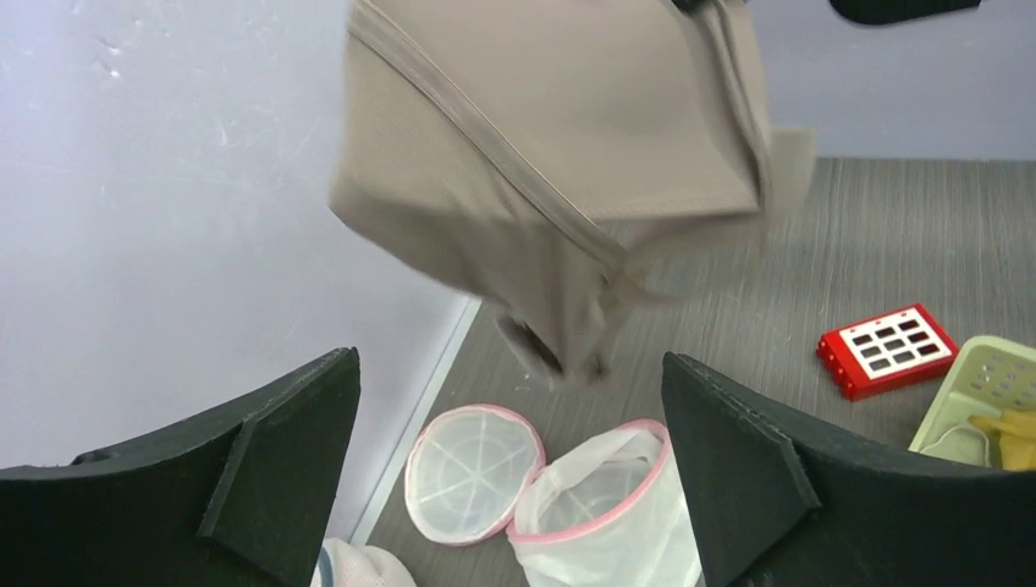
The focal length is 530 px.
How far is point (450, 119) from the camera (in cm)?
15.5
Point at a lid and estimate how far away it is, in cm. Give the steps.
Pixel: (477, 461)
Endpoints: (427, 538), (506, 409)
Span in the image = √((506 - 427)² + (538 - 409)²) = 151 px
True span ≈ 16.0 cm
Depth = focal length × true span / span in the image = 530 × 16.0 / 151 = 56.2 cm
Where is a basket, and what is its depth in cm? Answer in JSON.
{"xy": [987, 385], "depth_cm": 45.8}
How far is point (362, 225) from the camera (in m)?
0.16
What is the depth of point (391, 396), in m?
0.65
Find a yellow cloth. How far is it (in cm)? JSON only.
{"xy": [1015, 424], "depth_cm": 42.9}
